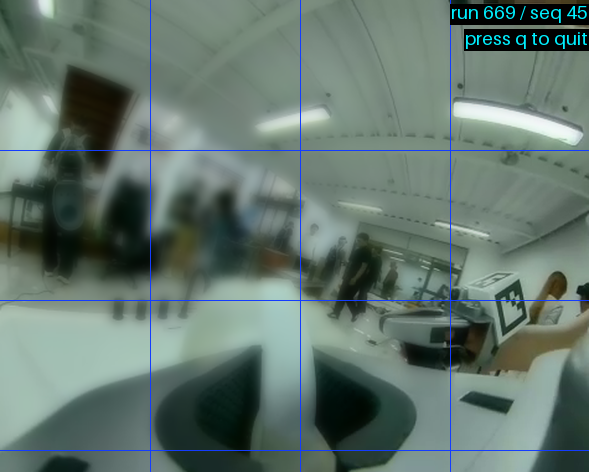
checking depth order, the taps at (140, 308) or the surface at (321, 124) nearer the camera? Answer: The taps at (140, 308)
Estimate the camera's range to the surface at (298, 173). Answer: Approx. 4.85 m
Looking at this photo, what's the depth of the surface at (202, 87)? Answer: Approx. 2.24 m
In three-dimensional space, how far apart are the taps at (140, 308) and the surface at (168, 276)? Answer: Approx. 2.23 m
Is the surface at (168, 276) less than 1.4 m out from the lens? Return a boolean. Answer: False
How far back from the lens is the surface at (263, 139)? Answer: Approx. 3.55 m
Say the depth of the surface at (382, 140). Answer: Approx. 2.40 m
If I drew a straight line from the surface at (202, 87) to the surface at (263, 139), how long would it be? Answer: Approx. 1.52 m
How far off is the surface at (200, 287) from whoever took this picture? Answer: Approx. 2.60 m
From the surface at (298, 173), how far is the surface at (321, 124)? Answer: Approx. 2.26 m
